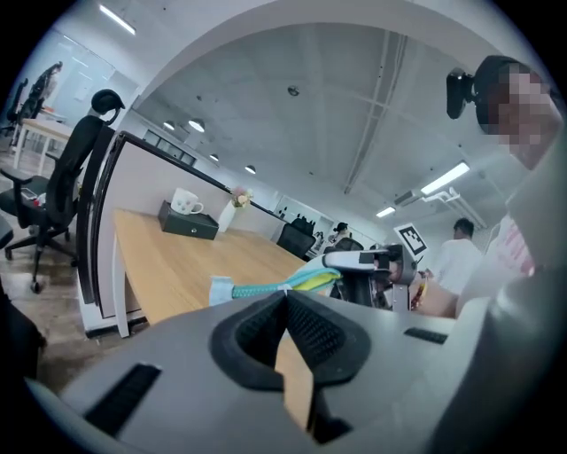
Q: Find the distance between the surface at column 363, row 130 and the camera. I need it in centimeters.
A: around 217.0 cm
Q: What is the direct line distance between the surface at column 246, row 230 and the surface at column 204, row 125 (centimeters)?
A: around 355.8 cm
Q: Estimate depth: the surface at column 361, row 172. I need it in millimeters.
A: around 3366 mm
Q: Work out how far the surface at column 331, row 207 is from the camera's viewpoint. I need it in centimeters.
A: around 485.7 cm
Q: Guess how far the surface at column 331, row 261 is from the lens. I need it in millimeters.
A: around 196 mm
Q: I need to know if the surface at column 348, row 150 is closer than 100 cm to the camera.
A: nope
